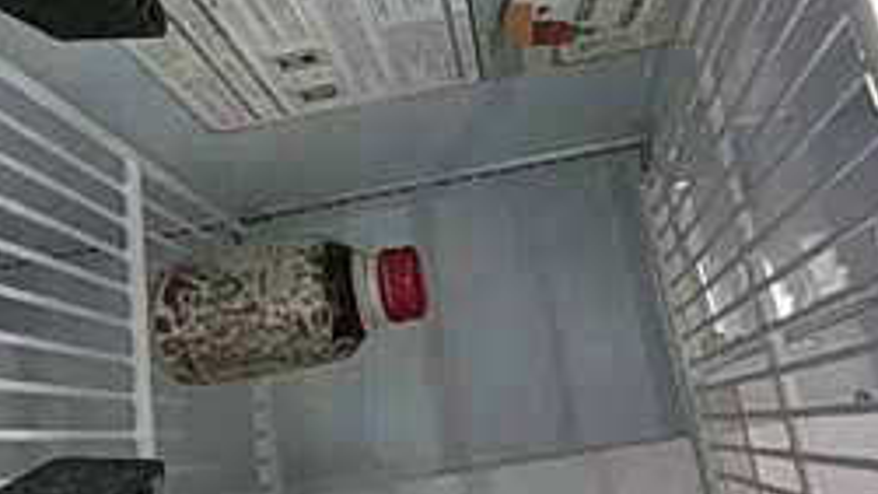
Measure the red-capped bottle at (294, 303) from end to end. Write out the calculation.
Actual size ≈ 12.9 cm
Edges: (155, 329), (424, 280)
Apparent size = √((424 − 155)² + (329 − 280)²) = 273 px
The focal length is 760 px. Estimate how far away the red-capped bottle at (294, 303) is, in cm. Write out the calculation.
Distance from the camera = focal length × actual size ÷ apparent size = 760 × 12.9 ÷ 273 = 35.9 cm
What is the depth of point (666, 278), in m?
0.488
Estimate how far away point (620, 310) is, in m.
0.509
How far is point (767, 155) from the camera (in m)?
0.295
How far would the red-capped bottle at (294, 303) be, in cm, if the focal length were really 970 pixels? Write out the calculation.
Distance from the camera = focal length × actual size ÷ apparent size = 970 × 12.9 ÷ 273 = 45.8 cm
